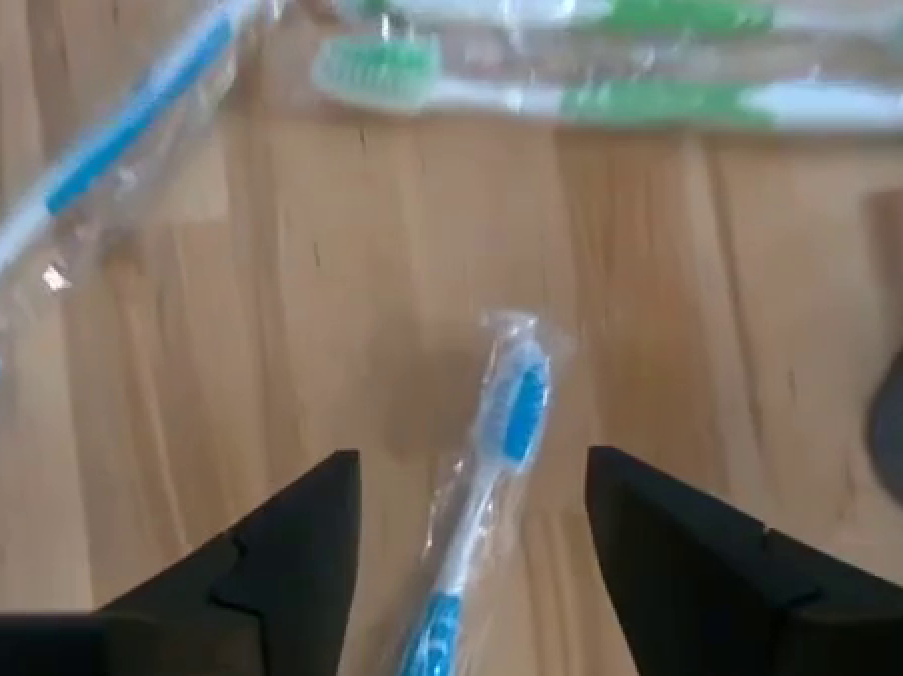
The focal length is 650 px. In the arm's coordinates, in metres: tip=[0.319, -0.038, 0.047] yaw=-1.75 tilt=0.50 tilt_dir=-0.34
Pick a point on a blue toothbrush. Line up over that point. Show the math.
Blue toothbrush: pixel (487, 487)
Going straight down, the gripper lands at: (445, 460)
Error right in the picture ≈ 0.010 m
Error up in the picture ≈ -0.007 m
Picture right, in the arm's axes = (cos(yaw), sin(yaw)) = (cos(-1.75), sin(-1.75)) = (-0.178, -0.984)
Picture up, in the arm's axes = (-sin(yaw), cos(yaw)) = (0.984, -0.178)
Move = error right × picture right + error up × picture up = 0.010 × (-0.178, -0.984) + (-0.007) × (0.984, -0.178) = (-0.009, -0.009) m
Goal = tip + move = (0.319, -0.038) + (-0.009, -0.009) = (0.310, -0.047) m
Distance to move = √((-0.009)² + (-0.009)²) = 0.013 m
Already lined up (within 0.02 m)? 0.013 < 0.02, so yes
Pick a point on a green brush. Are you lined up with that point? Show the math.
Green brush: pixel (631, 97)
Going straight down, the gripper lands at: (445, 460)
Error right in the picture ≈ 0.050 m
Error up in the picture ≈ 0.096 m
Picture right, in the arm's axes = (cos(yaw), sin(yaw)) = (cos(-1.75), sin(-1.75)) = (-0.178, -0.984)
Picture up, in the arm's axes = (-sin(yaw), cos(yaw)) = (0.984, -0.178)
Move = error right × picture right + error up × picture up = 0.050 × (-0.178, -0.984) + 0.096 × (0.984, -0.178) = (0.086, -0.066) m
Goal = tip + move = (0.319, -0.038) + (0.086, -0.066) = (0.405, -0.104) m
Distance to move = √(0.086² + (-0.066)²) = 0.108 m
Lined up (within 0.02 m)? 0.108 ≥ 0.02, so no
